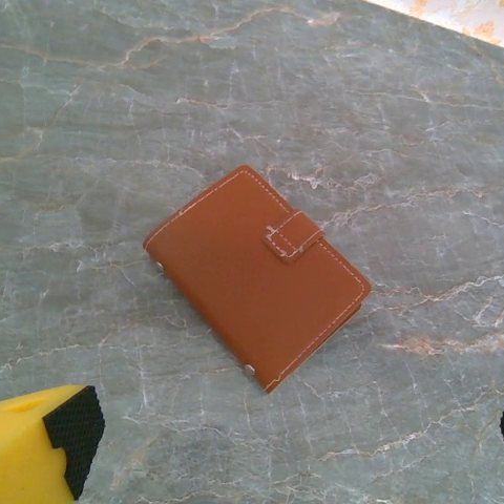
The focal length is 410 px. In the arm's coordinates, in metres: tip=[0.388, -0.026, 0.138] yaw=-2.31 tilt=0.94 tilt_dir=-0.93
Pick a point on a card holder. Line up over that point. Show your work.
Card holder: at (255, 267)
Where the gripper would land: (241, 434)
Gap right in the picture ≈ 0.001 m
Gap up in the picture ≈ 0.081 m
Picture right, in the arm's axes = (cos(yaw), sin(yaw)) = (cos(-2.31), sin(-2.31)) = (-0.674, -0.739)
Picture up, in the arm's axes = (-sin(yaw), cos(yaw)) = (0.739, -0.674)
Move = gap right * picture right + gap up * picture up = 0.001 * (-0.674, -0.739) + 0.081 * (0.739, -0.674) = (0.059, -0.055) m
New position = tip + move = (0.388, -0.026) + (0.059, -0.055) = (0.447, -0.081) m
Distance to move = sqrt(0.059^2 + (-0.055)^2) = 0.081 m
Lined up before moving (within 0.02 m)? 0.081 >= 0.02, so no
